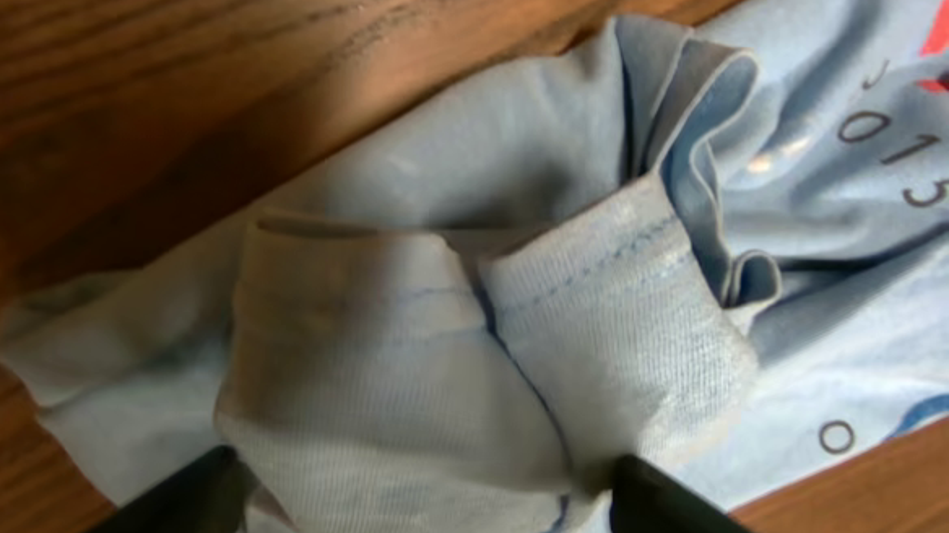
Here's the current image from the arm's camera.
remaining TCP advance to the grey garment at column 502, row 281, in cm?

I'd say 1.5cm.

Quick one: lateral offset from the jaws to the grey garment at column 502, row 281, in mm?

That's 14mm to the right.

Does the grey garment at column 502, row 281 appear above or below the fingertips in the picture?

In the picture, the grey garment at column 502, row 281 is above the fingertips.

